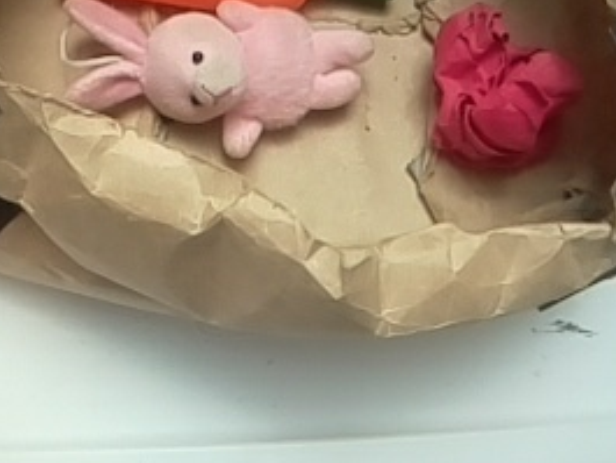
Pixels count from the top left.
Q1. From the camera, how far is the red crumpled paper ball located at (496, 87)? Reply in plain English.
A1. I'd say 295 millimeters.

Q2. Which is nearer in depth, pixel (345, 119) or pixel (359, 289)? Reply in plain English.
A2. Pixel (359, 289) is in front.

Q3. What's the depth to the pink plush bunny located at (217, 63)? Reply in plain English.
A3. The pink plush bunny located at (217, 63) sits about 286 millimeters away.

